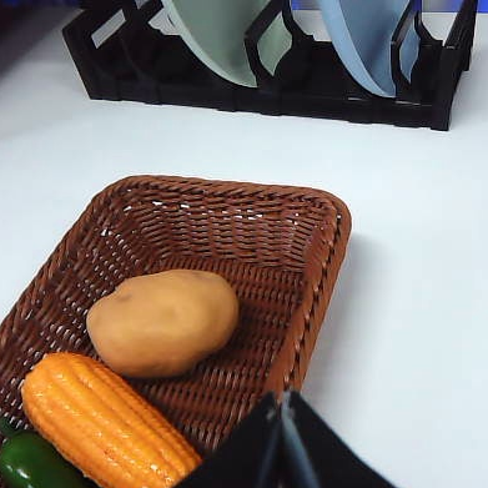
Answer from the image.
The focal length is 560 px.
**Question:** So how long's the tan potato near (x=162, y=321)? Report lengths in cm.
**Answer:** In real life, the tan potato near (x=162, y=321) is about 8.8 cm long.

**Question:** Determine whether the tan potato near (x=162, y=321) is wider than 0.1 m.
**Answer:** No.

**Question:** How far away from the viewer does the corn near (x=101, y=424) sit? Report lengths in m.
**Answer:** From the viewpoint of this photo, the corn near (x=101, y=424) is 0.301 m away.

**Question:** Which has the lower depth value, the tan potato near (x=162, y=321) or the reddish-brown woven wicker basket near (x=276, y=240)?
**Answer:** Of the tan potato near (x=162, y=321) and the reddish-brown woven wicker basket near (x=276, y=240), the camera is closer to the tan potato.

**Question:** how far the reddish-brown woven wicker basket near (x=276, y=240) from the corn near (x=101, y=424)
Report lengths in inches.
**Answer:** Straight-line distance, the reddish-brown woven wicker basket near (x=276, y=240) to the corn near (x=101, y=424): 7.1 in.

